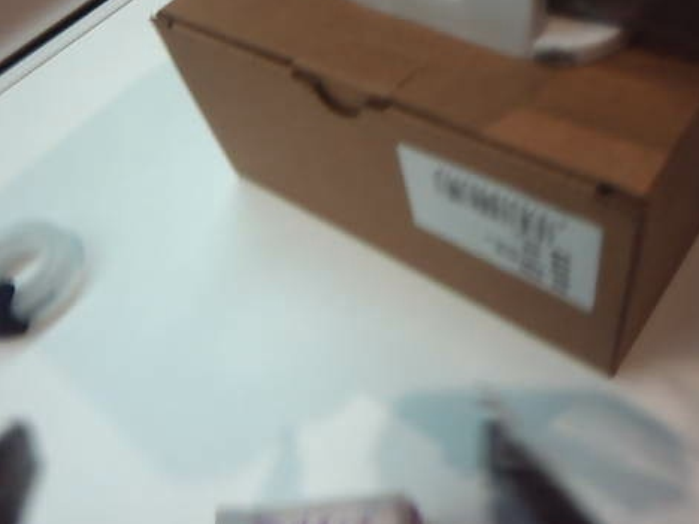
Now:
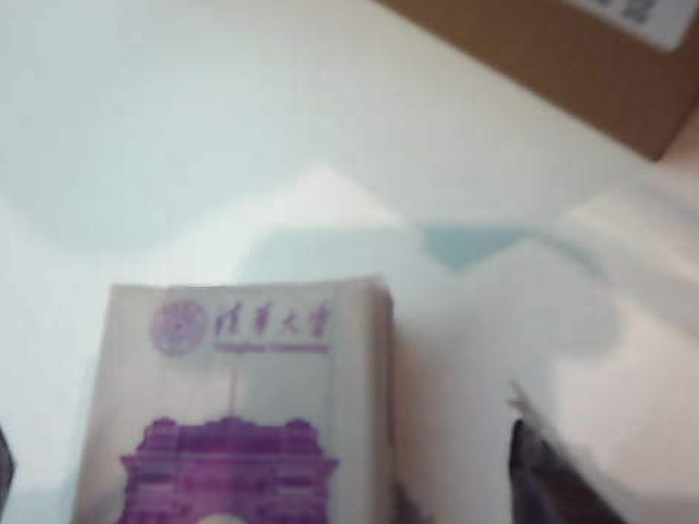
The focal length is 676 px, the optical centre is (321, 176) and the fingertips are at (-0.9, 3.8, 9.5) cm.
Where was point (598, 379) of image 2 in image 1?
out of view
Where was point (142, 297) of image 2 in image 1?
[240, 519]
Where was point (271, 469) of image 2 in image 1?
out of view
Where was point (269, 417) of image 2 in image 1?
out of view
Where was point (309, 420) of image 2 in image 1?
out of view
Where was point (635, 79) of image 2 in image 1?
[575, 326]
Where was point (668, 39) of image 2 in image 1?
[584, 305]
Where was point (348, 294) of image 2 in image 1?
[382, 509]
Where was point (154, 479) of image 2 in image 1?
out of view
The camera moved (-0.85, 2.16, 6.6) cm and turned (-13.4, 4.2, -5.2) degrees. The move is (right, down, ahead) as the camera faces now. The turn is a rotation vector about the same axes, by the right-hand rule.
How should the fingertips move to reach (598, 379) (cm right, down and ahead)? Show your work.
Same point in image 1: out of view, so can't triangulate
Depth by eye ≈ 13.7 cm
Right of the camera = (x − centre x) × depth / focal length = (598 − 321) × 13.7 / 676 = 5.6 cm
Down from the camera = (y − centre y) × depth / focal length = (379 − 176) × 13.7 / 676 = 4.1 cm
Offset = (right, down, depth) − fingertips = (5.6, 4.1, 13.7) − (-0.9, 3.8, 9.5) = (6.5, 0.3, 4.2) cm
Between the fingers? no
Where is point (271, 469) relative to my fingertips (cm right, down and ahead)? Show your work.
Same point in image 1: out of view, so can't triangulate
Depth by eye ≈ 10.7 cm
Right of the camera = (x − centre x) × depth / focal length = (271 − 321) × 10.7 / 676 = -0.8 cm
Down from the camera = (y − centre y) × depth / focal length = (469 − 176) × 10.7 / 676 = 4.6 cm
Offset = (right, down, depth) − fingertips = (-0.8, 4.6, 10.7) − (-0.9, 3.8, 9.5) = (0.1, 0.8, 1.2) cm
Between the fingers? maybe
